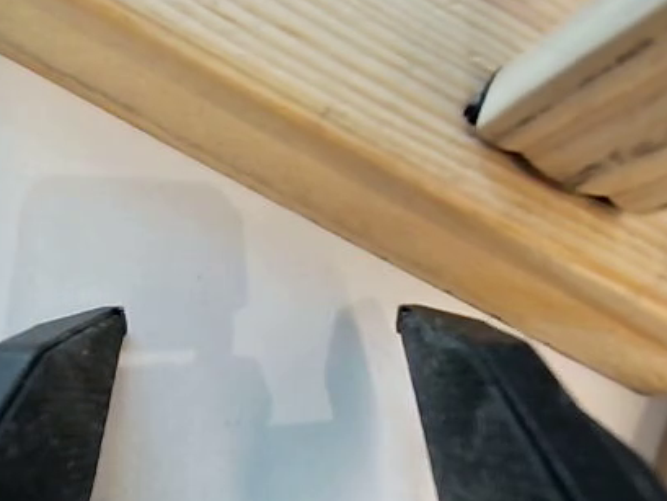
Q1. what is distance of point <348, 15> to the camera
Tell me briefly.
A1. 10.9 centimetres from the camera.

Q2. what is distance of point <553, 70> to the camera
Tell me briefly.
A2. 9.0 centimetres from the camera.

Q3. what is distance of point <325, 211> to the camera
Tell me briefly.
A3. 11.8 centimetres from the camera.

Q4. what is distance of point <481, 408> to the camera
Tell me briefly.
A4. 6.9 centimetres from the camera.

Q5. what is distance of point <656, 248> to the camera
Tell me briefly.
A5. 11.6 centimetres from the camera.

